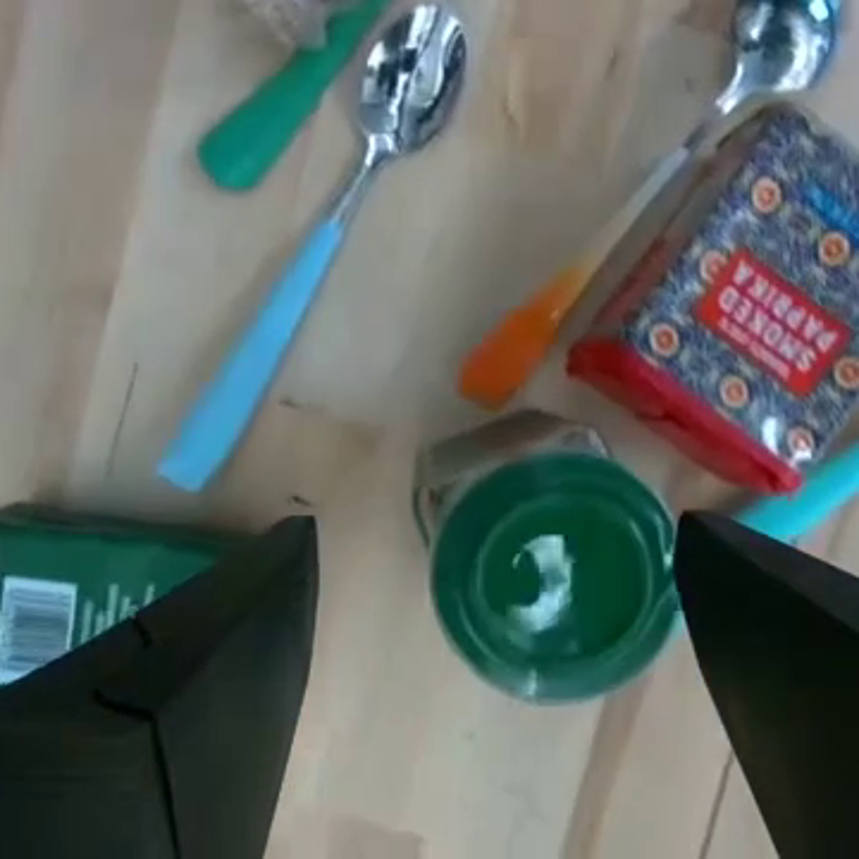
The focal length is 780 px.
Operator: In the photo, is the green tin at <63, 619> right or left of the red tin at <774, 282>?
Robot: left
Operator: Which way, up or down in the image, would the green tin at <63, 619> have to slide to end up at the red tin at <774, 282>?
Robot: up
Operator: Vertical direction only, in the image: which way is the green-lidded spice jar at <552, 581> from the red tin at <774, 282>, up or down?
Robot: down
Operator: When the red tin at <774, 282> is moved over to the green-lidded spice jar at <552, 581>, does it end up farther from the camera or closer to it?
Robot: closer
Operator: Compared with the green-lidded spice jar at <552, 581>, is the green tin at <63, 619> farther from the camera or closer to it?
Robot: farther
